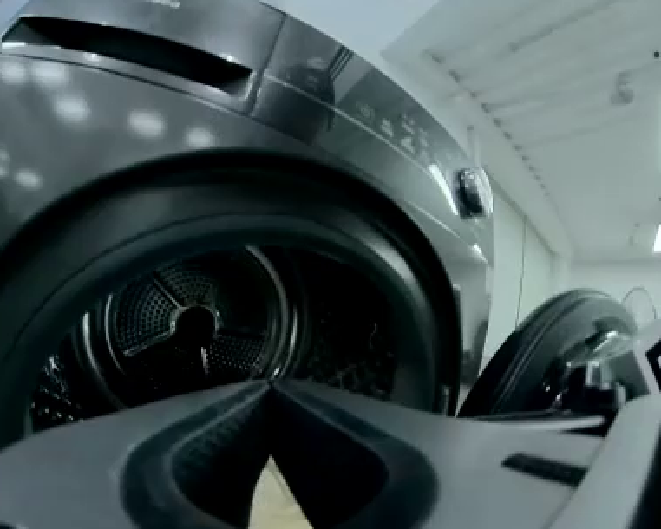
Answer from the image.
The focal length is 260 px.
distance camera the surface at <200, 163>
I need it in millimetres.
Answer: 133mm
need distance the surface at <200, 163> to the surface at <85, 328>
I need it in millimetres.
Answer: 549mm
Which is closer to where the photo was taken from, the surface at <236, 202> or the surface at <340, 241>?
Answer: the surface at <236, 202>
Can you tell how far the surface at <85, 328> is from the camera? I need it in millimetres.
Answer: 397mm
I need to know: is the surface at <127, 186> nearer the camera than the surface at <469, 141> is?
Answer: yes
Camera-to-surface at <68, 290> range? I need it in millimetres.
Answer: 97mm
